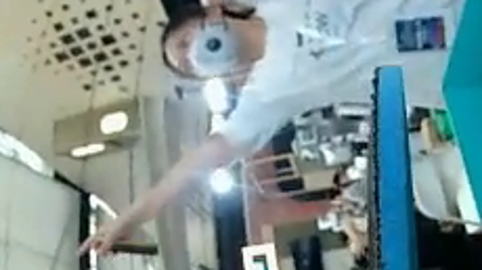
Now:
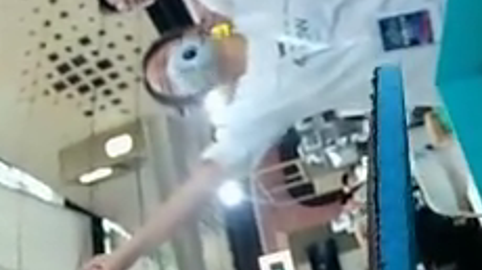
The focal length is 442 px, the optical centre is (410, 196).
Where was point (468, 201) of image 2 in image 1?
[457, 207]
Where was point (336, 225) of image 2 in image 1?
[322, 222]
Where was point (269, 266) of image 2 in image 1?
[252, 258]
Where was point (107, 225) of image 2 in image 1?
[95, 201]
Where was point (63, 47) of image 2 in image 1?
[69, 18]
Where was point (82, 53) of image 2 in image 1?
[87, 26]
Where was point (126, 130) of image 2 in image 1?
[123, 108]
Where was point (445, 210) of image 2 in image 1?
[434, 214]
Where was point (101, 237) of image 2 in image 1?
[87, 213]
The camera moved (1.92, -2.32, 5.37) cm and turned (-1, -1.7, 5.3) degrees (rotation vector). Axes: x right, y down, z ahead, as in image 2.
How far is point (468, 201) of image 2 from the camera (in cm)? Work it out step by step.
Same point in image 1: (457, 207)
Lens distortion: small
With the camera's turn undone = (457, 207) rotated by (1, 1.7, -5.3) degrees = (471, 194)
Disparity in y = 194 - 201 = -7 px, too small to triangulate
Depth by eye ≈ 237.1 cm
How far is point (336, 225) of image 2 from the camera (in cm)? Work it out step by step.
Same point in image 1: (322, 222)
Lens distortion: small
With the camera's turn undone = (322, 222) rotated by (1, 1.7, -5.3) degrees = (338, 222)
Disparity in y = 222 - 225 = -3 px, too small to triangulate
Depth by eye ≈ 731.2 cm
